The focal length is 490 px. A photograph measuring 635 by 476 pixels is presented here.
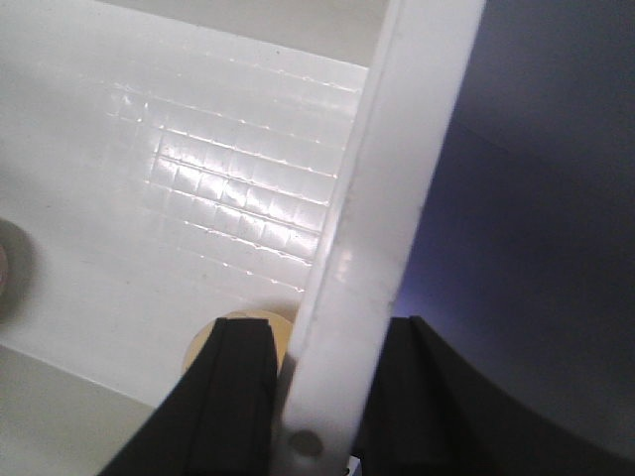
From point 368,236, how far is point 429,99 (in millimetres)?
26

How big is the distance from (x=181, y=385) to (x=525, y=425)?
0.181 feet

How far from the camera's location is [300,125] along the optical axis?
12.58 inches

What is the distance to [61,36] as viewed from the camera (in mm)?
353

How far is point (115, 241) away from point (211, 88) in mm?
128

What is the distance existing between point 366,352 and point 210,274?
26.5cm

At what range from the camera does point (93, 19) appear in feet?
1.143

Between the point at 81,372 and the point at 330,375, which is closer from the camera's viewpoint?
the point at 330,375

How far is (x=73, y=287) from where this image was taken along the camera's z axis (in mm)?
357

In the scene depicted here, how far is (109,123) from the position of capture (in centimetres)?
34.8

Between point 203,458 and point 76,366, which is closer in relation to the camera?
point 203,458

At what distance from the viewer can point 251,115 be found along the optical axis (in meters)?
0.326

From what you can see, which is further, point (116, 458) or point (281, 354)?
point (281, 354)

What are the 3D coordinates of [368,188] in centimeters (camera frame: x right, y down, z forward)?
(0.9, -0.6, 8.5)

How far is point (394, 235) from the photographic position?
8.4cm

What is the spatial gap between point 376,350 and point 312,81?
25.8 cm

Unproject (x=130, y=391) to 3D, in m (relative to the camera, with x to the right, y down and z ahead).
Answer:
(-0.131, 0.119, 0.347)

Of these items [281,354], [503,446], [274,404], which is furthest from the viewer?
[281,354]

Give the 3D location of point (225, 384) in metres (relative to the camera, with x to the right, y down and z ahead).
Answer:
(-0.016, 0.028, 0.084)

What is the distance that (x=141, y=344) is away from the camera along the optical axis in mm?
344

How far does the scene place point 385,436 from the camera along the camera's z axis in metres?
0.080

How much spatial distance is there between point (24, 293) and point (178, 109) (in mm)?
179

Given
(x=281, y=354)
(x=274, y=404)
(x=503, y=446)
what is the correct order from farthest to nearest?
(x=281, y=354) > (x=274, y=404) > (x=503, y=446)
